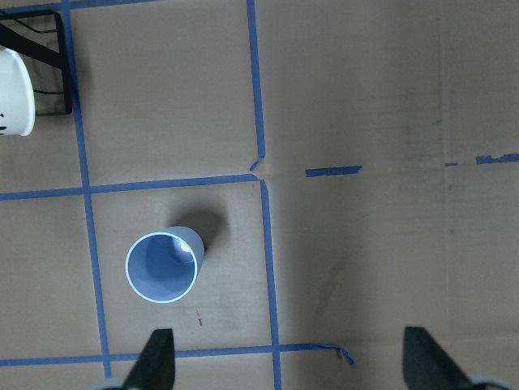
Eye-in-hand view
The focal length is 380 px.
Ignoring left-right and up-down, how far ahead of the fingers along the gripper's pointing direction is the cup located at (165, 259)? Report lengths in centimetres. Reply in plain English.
Looking down the gripper's axis, the fingertips are behind the cup located at (165, 259) by 33.5 centimetres.

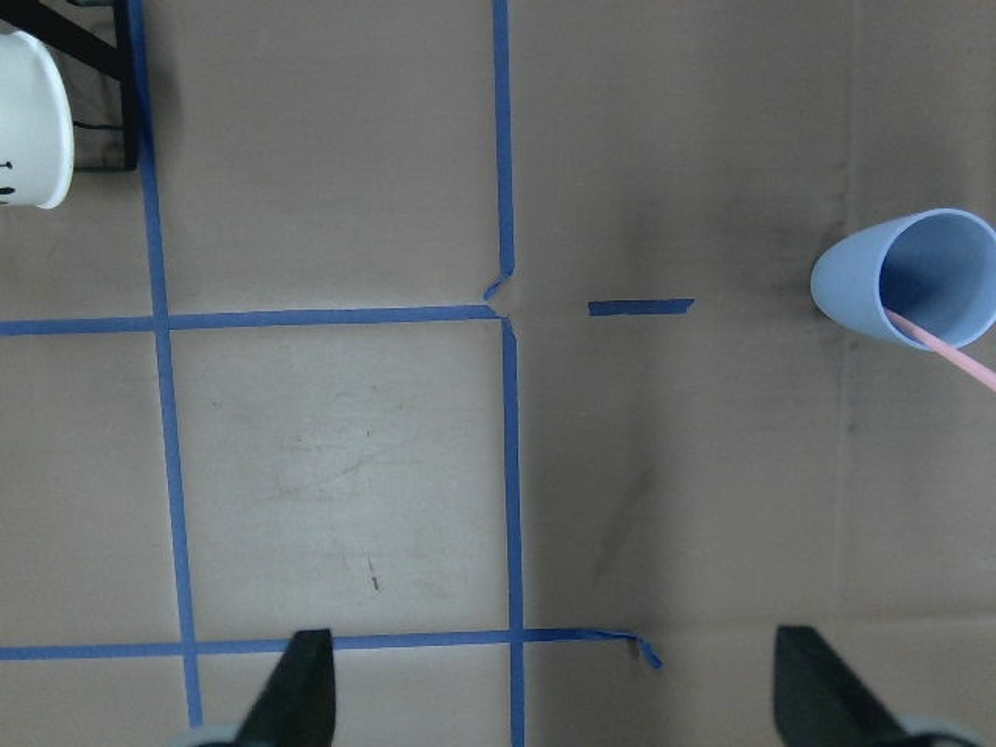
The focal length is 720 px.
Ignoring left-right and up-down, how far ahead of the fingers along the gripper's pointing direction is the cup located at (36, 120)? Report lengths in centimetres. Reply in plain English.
Looking down the gripper's axis, the fingertips are behind the cup located at (36, 120) by 22.2 centimetres.

